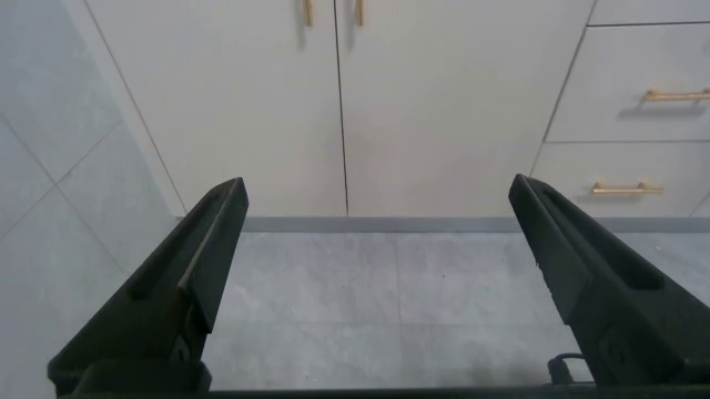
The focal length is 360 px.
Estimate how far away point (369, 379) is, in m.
0.76
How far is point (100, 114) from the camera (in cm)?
67.0
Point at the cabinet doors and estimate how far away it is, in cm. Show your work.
Location: (444, 100)
Endpoints: (343, 108), (554, 108)
Span in the image = 554 - 343 = 211 px
Physical span ≈ 42.1 cm
Depth = focal length × physical span / span in the image = 360 × 42.1 / 211 = 71.8 cm
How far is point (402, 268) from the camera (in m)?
0.95
